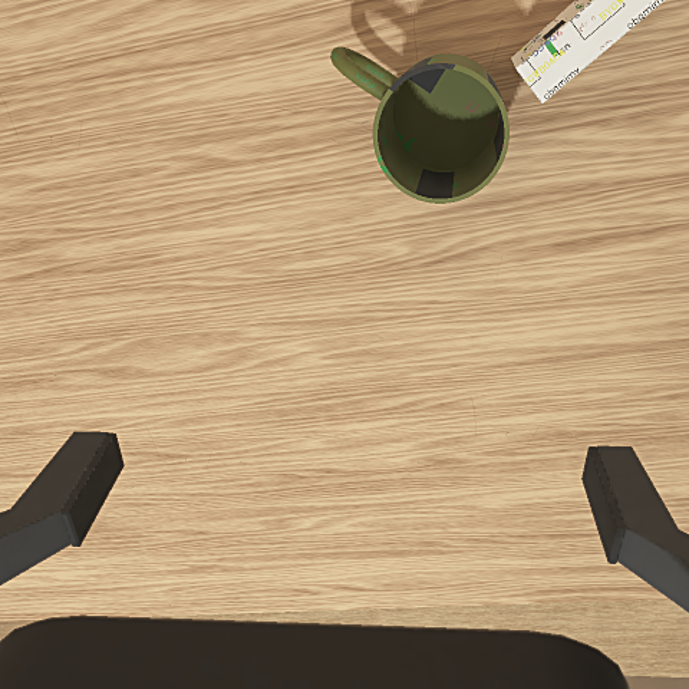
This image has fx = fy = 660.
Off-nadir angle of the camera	31°
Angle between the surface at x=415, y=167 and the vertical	3°
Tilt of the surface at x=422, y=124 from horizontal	0°
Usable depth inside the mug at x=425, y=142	7.0 cm
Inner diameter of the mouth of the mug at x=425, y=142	7.6 cm
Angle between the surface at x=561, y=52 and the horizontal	0°
